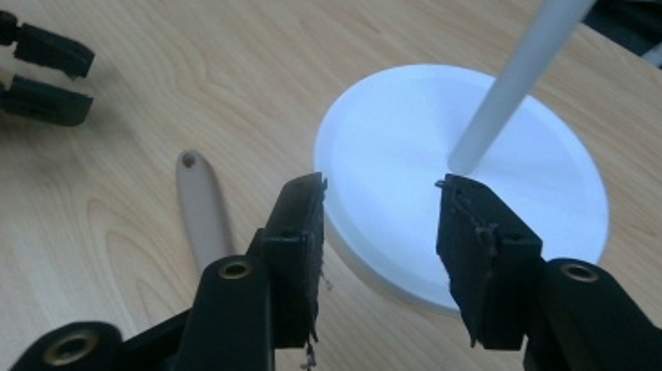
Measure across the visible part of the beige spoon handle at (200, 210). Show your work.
True size ≈ 2.5 cm
Endpoints: (180, 216), (222, 204)
Size in the image = √((222 - 180)² + (216 - 204)²) = 44 px
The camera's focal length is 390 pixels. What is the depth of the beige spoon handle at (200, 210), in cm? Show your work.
Distance = focal length · true size / size in the image = 390 · 2.5 / 44 = 22.2 cm
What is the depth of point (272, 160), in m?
0.283
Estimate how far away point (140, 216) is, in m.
0.249
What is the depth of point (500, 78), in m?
0.211
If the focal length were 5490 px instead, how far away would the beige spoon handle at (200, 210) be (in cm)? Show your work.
Distance = focal length · true size / size in the image = 5490 · 2.5 / 44 = 311.9 cm
